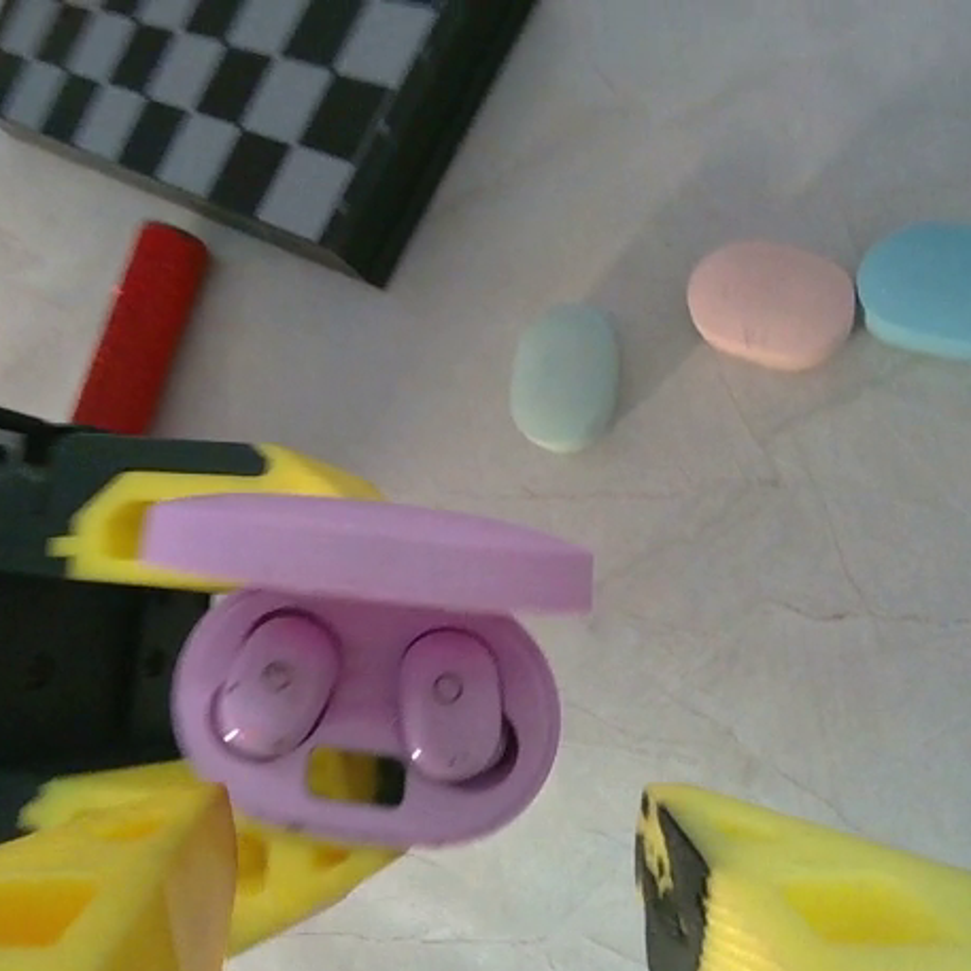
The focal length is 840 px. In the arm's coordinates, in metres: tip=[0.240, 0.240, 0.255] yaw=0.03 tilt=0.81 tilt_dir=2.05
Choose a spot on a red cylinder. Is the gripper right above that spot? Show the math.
Red cylinder: at (141, 326)
Going straight down, the gripper lands at: (528, 802)
Offset right in the image ≈ -0.265 m
Offset up in the image ≈ 0.218 m
Image right, in the arm's axes = (cos(yaw), sin(yaw)) = (cos(0.03), sin(0.03)) = (1.000, 0.030)
Image up, in the arm's axes = (-sin(yaw), cos(yaw)) = (-0.030, 1.000)
Move = offset right × image right + offset up × image up = -0.265 × (1.000, 0.030) + 0.218 × (-0.030, 1.000) = (-0.272, 0.210) m
New position = tip + move = (0.240, 0.240) + (-0.272, 0.210) = (-0.032, 0.450) m
Length of the move = √((-0.272)² + 0.210²) = 0.344 m
Lined up (within 0.02 m)? 0.344 ≥ 0.02, so no
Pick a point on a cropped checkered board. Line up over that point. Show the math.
Cropped checkered board: at (241, 107)
Going straight down, the gripper lands at: (528, 802)
Offset right in the image ≈ -0.194 m
Offset up in the image ≈ 0.317 m
Image right, in the arm's axes = (cos(yaw), sin(yaw)) = (cos(0.03), sin(0.03)) = (1.000, 0.030)
Image up, in the arm's axes = (-sin(yaw), cos(yaw)) = (-0.030, 1.000)
Move = offset right × image right + offset up × image up = -0.194 × (1.000, 0.030) + 0.317 × (-0.030, 1.000) = (-0.204, 0.311) m
New position = tip + move = (0.240, 0.240) + (-0.204, 0.311) = (0.036, 0.551) m
Length of the move = √((-0.204)² + 0.311²) = 0.372 m
Lined up to begin with (within 0.02 m)? 0.372 ≥ 0.02, so no
